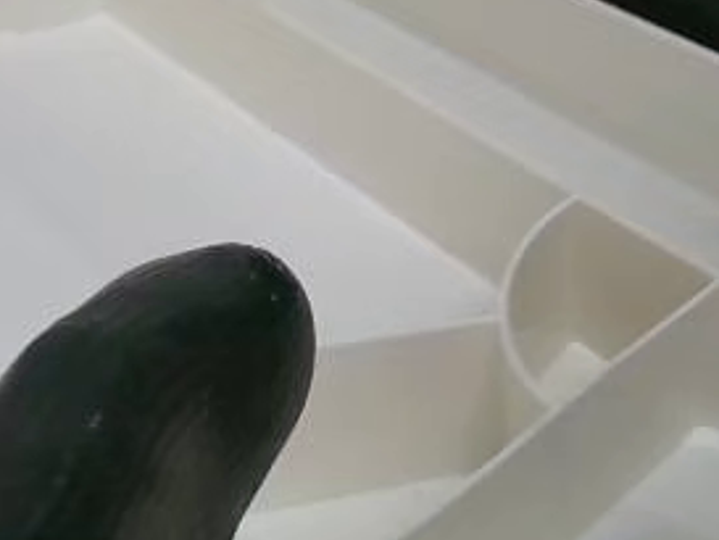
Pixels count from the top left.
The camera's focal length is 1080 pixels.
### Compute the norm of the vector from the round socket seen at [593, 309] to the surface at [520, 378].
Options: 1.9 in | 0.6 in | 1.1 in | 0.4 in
1.1 in

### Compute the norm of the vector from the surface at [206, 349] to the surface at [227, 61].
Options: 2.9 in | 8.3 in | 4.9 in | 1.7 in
8.3 in

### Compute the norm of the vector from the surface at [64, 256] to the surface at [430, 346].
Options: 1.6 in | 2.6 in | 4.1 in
4.1 in

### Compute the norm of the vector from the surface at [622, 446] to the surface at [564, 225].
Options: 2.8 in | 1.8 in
1.8 in

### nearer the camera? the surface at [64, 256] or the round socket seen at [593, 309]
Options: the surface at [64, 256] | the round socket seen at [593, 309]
the round socket seen at [593, 309]

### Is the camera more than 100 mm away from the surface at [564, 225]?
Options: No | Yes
Yes

